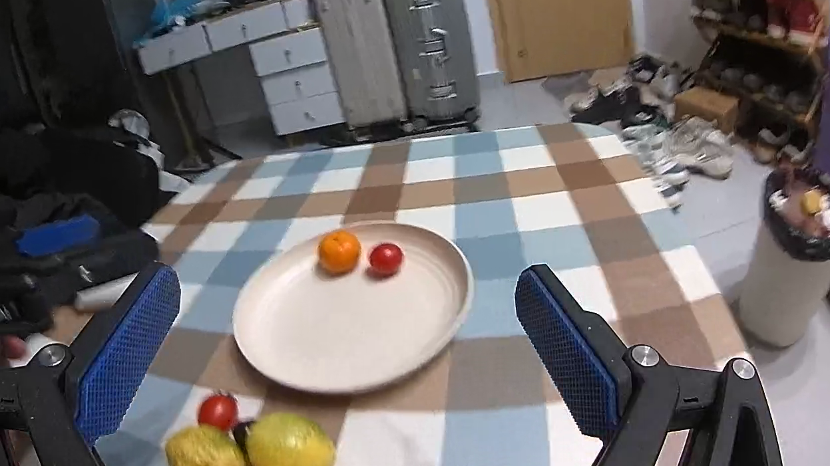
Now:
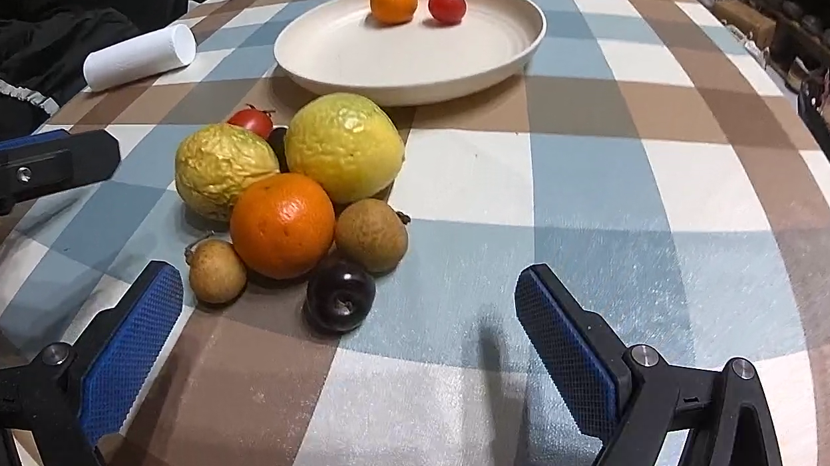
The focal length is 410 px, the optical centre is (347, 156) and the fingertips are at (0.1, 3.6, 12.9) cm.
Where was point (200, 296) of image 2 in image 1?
out of view
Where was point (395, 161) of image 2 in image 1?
[328, 464]
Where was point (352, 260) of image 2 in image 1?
out of view
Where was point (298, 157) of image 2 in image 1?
[256, 464]
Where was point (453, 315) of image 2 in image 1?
out of view
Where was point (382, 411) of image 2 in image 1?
out of view
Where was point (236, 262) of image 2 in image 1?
out of view
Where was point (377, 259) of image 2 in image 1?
out of view
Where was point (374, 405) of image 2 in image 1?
out of view
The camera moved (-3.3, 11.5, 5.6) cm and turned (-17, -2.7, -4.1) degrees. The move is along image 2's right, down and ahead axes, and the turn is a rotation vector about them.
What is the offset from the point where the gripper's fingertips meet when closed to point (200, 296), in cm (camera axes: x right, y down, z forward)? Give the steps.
In image 1: out of view, so can't triangulate
Depth ≈ 15.5 cm
Right of the camera ≈ -6.1 cm
Down from the camera ≈ 5.8 cm
From the fingertips = (right, down, depth) − fingertips = (-6.1, 5.8, 15.5) − (0.1, 3.6, 12.9) = (-6.2, 2.2, 2.6) cm
Between the fingers? no
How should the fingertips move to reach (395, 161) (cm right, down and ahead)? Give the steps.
In image 1: (328, 464)
Lens distortion: too large to triangulate
Depth ≈ 18.1 cm
Right of the camera = (x − centre x) × depth ÷ focal length = (395 − 347) × 18.1 ÷ 410 = 2.1 cm
Down from the camera = (y − centre y) × depth ÷ focal length = (161 − 156) × 18.1 ÷ 410 = 0.2 cm
From the fingertips = (right, down, depth) − fingertips = (2.1, 0.2, 18.1) − (0.1, 3.6, 12.9) = (2.0, -3.4, 5.2) cm
Between the fingers? no
